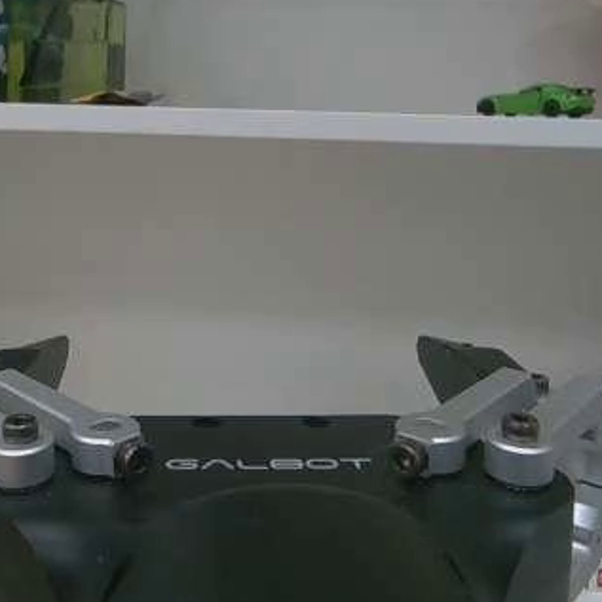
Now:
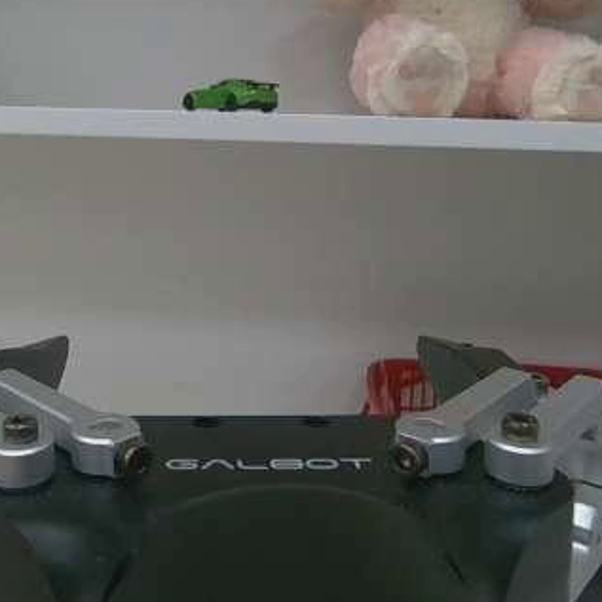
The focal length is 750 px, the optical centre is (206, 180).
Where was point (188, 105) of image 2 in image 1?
[486, 110]
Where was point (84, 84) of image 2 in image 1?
[318, 87]
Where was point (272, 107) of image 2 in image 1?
[583, 112]
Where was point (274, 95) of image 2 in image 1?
[591, 101]
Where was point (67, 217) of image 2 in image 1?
[297, 223]
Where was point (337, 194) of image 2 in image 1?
[580, 200]
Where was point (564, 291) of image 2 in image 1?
out of view
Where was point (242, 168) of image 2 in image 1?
[482, 173]
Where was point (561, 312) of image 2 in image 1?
out of view
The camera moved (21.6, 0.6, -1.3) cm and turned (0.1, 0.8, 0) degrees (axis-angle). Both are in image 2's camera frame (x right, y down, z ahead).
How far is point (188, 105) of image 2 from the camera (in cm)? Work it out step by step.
Match in image 1: (486, 110)
Lens distortion: small
Corrected for the turn = (486, 110) rotated by (-0.1, -0.8, 0) degrees = (474, 112)
Disparity in x = 474 - 188 = 286 px
Pixels from centre = 474 - 206 = 268 px
Depth = (focal length × move right - pixels from centre × move ahead) / disparity = (750 × 21.6 - 268 × (-1.3)) / 286 = (16200 - (-348.4)) / 286 = 16548.4 / 286 = 57.9 cm
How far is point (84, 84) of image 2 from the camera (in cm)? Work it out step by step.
Match in image 1: (318, 87)
Lens distortion: small
Corrected for the turn = (318, 87) rotated by (-0.1, -0.8, 0) degrees = (307, 89)
Disparity in x = 307 - 84 = 223 px
Pixels from centre = 307 - 206 = 101 px
Depth = (focal length × move right - pixels from centre × move ahead) / disparity = (750 × 21.6 - 101 × (-1.3)) / 223 = (16200 - (-131.3)) / 223 = 16331.3 / 223 = 73.2 cm
